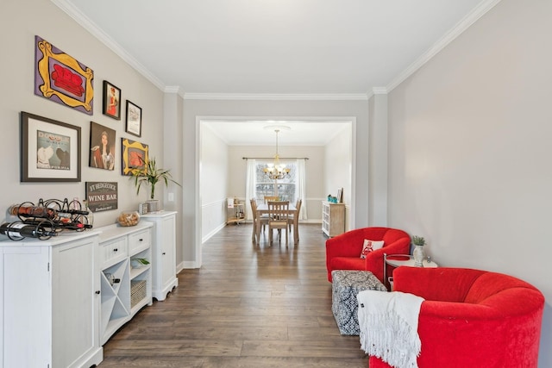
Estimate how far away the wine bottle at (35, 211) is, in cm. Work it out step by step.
Endpoints: (8, 210), (55, 212)
Actual size ~ 28.7 cm
Size in the image = sqrt((55 - 8)**2 + (212 - 210)**2) = 47 px
Focal length ~ 250 px
Depth = focal length * actual size / size in the image = 250 * 28.7 / 47 = 152.7 cm
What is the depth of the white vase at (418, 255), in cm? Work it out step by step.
Endpoints: (418, 245), (419, 267)
Actual size ~ 20.3 cm
Size in the image = sqrt((419 - 418)**2 + (267 - 245)**2) = 22 px
Depth = focal length * actual size / size in the image = 250 * 20.3 / 22 = 230.7 cm
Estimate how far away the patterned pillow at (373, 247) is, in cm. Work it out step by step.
Endpoints: (360, 257), (383, 240)
Actual size ~ 35.8 cm
Size in the image = sqrt((383 - 360)**2 + (257 - 240)**2) = 29 px
Depth = focal length * actual size / size in the image = 250 * 35.8 / 29 = 308.6 cm
